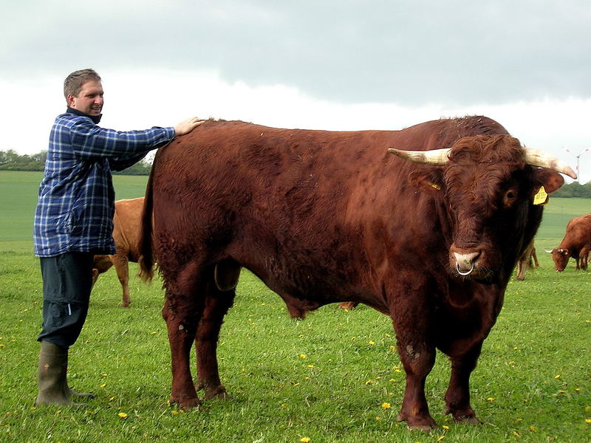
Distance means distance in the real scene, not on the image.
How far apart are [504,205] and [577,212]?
62.9 meters

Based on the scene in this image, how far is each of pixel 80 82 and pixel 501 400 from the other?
462 centimetres

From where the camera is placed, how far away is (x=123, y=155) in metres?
5.86

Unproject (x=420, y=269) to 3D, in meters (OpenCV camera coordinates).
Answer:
(0.94, 0.36, 5.06)

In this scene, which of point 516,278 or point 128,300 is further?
point 516,278

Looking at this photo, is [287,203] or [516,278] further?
[516,278]

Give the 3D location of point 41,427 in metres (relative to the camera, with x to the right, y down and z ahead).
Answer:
(-1.88, 1.53, 5.02)

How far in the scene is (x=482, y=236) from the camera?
15.0ft

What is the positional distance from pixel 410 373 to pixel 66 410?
2762 mm

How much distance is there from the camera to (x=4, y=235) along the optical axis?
43.1 m

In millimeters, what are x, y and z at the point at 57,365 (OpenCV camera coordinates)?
(-2006, 1210, 5695)

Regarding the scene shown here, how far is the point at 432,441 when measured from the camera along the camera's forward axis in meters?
4.79

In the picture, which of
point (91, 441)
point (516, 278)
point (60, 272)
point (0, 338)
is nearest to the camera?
point (91, 441)

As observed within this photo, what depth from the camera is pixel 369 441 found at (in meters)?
4.84

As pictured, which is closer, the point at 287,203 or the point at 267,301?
the point at 287,203

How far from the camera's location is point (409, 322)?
509 centimetres

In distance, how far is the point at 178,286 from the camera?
238 inches

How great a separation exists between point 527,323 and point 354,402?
223 inches

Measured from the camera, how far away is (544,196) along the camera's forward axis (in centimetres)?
469

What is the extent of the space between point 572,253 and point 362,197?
20.6m

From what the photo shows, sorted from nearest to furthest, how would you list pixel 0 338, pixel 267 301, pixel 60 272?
pixel 60 272, pixel 0 338, pixel 267 301

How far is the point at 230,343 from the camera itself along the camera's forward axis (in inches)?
352

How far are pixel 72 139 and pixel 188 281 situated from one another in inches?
61.5
